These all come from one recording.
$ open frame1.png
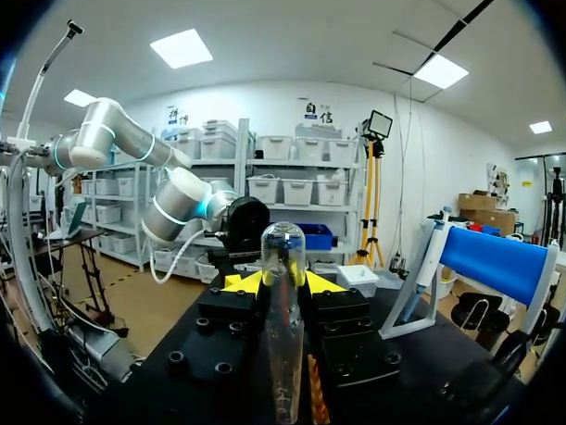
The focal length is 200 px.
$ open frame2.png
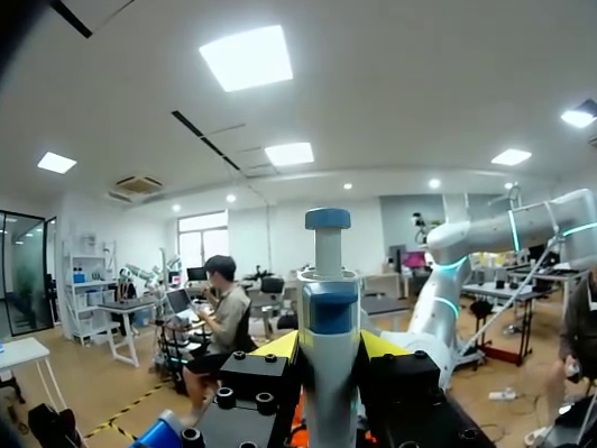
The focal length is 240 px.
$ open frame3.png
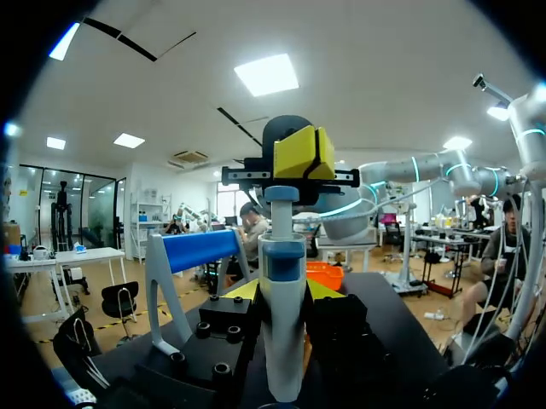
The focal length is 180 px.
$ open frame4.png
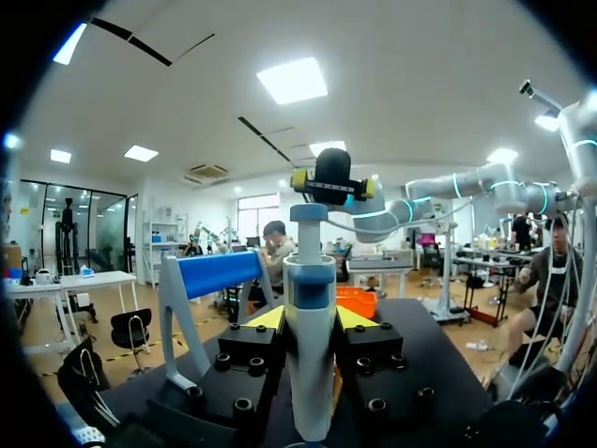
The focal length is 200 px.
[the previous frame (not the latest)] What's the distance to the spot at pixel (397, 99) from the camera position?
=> 5.8 feet
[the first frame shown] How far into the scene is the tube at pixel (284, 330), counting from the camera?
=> 0.4 feet
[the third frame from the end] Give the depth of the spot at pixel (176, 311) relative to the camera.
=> 6.0 feet
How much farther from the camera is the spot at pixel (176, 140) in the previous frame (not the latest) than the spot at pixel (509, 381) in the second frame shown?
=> 6.2 feet
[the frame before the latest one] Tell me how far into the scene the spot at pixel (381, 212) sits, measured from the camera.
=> 16.1 feet
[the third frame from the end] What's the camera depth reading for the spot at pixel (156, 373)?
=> 6.5 feet
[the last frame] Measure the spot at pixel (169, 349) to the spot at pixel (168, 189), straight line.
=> 17.0 feet
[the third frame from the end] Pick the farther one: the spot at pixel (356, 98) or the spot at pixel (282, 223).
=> the spot at pixel (282, 223)
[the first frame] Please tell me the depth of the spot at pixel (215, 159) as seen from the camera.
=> 6.0 feet
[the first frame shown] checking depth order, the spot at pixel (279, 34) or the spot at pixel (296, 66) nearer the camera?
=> the spot at pixel (279, 34)
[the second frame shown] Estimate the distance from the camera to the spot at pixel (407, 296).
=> 14.7 feet
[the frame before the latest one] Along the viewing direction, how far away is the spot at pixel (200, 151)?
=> 12.1 feet
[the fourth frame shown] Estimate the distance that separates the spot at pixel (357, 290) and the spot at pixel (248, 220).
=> 19.3 feet
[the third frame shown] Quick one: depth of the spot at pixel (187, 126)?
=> 8.2 feet
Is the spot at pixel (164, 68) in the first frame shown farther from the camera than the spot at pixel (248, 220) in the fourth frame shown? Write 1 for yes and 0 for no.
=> 0
